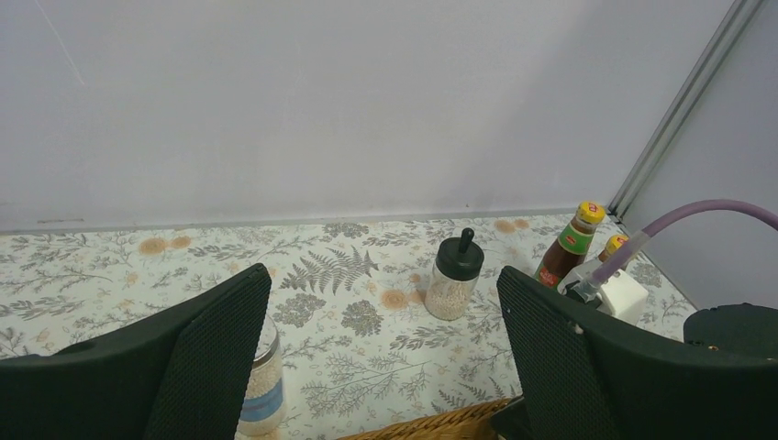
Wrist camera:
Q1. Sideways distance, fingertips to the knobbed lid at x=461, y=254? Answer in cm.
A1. right: 9.4

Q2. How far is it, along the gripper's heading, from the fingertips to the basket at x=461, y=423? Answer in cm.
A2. 2.0

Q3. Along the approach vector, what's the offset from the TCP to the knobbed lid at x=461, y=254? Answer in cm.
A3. 22.4

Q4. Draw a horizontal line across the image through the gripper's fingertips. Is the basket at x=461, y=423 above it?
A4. no

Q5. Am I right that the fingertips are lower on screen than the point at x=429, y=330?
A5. no

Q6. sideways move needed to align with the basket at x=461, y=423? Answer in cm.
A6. right: 7.4

